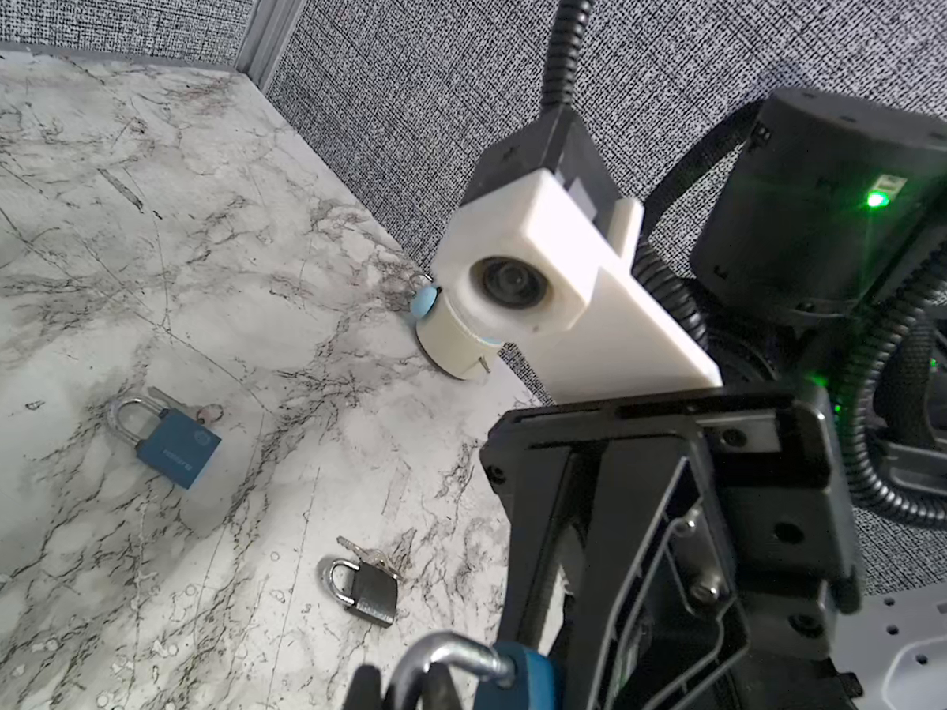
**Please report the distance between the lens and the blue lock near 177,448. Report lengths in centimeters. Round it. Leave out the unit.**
31

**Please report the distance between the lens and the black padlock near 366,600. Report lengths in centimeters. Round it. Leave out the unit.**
33

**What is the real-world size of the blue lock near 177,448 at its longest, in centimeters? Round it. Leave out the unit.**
6

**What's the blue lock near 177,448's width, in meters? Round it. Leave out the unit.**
0.04

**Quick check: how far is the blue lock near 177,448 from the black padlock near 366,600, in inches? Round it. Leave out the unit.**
6

